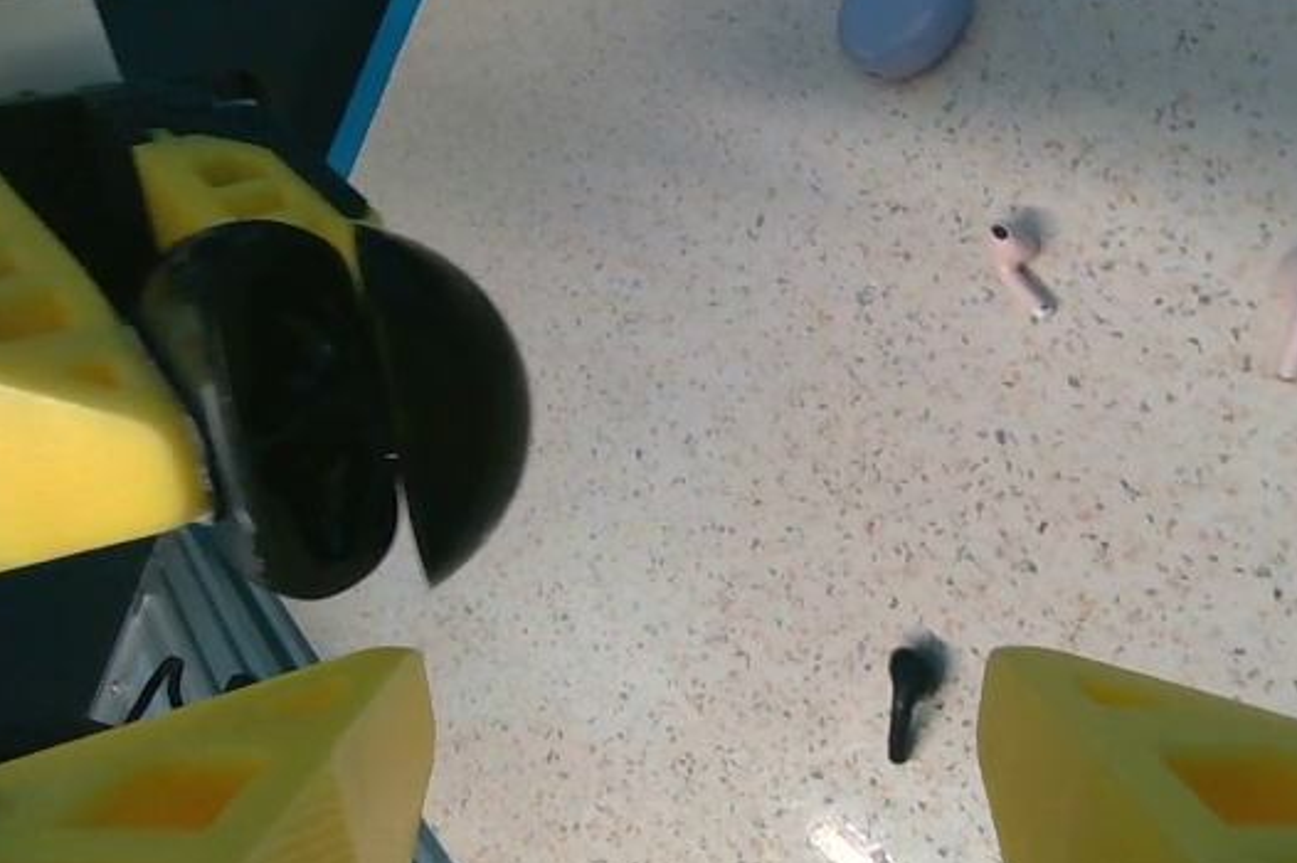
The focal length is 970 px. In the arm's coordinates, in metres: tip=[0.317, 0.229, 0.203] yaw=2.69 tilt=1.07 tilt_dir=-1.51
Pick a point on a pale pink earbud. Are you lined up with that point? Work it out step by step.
Pale pink earbud: at (1012, 245)
Spot straight below the gripper: (1251, 723)
Gap right in the picture ~ -0.035 m
Gap up in the picture ~ 0.135 m
Picture right, in the arm's axes = (cos(yaw), sin(yaw)) = (cos(2.69), sin(2.69)) = (-0.900, 0.436)
Picture up, in the arm's axes = (-sin(yaw), cos(yaw)) = (-0.436, -0.900)
Move = gap right * picture right + gap up * picture up = -0.035 * (-0.900, 0.436) + 0.135 * (-0.436, -0.900) = (-0.027, -0.137) m
Target = tip + move = (0.317, 0.229) + (-0.027, -0.137) = (0.290, 0.092) m
Length of the move = sqrt((-0.027)**2 + (-0.137)**2) = 0.140 m
Lined up (within 0.02 m)? 0.140 >= 0.02, so no
